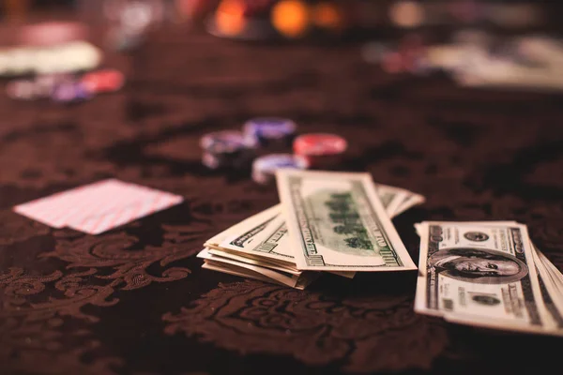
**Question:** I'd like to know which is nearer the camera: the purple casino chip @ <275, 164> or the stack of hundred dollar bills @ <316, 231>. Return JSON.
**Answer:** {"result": "stack of hundred dollar bills"}

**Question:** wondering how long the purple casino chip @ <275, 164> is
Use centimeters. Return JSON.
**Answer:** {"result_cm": 4.0}

